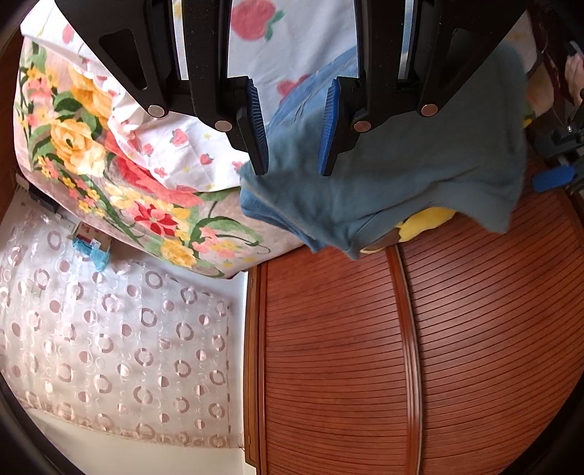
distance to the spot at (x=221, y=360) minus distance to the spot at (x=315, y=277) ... 65 centimeters
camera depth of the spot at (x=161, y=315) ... 148 centimeters
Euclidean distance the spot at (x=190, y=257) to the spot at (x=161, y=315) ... 86 centimeters
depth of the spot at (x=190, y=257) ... 108 centimeters
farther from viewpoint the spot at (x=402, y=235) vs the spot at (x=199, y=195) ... the spot at (x=199, y=195)
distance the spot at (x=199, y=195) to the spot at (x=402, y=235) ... 67 centimeters
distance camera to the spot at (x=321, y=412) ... 68 centimeters
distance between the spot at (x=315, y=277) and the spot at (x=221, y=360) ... 137 centimeters
